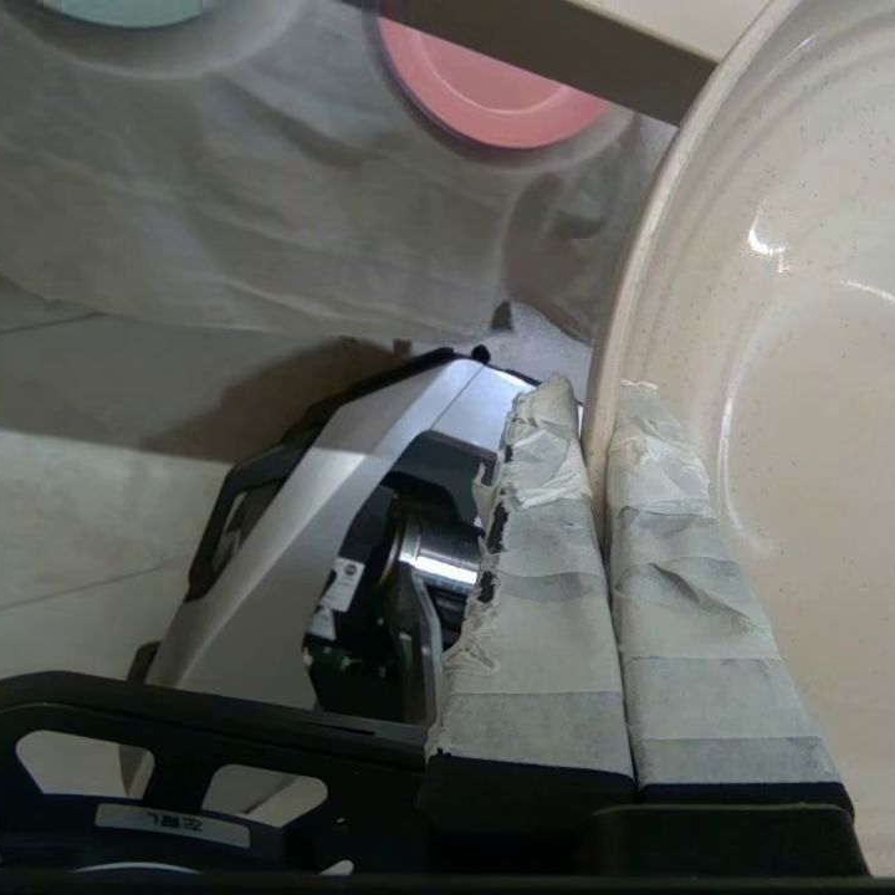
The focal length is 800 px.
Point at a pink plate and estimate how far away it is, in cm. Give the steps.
Pixel: (512, 110)
Edges: (390, 65), (575, 133)
Size in the image = sqrt((575 - 390)**2 + (133 - 65)**2) = 197 px
Real size ~ 13.7 cm
Distance = focal length * real size / size in the image = 800 * 13.7 / 197 = 55.6 cm
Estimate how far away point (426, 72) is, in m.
0.54
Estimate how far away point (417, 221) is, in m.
0.62
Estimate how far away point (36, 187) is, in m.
0.54
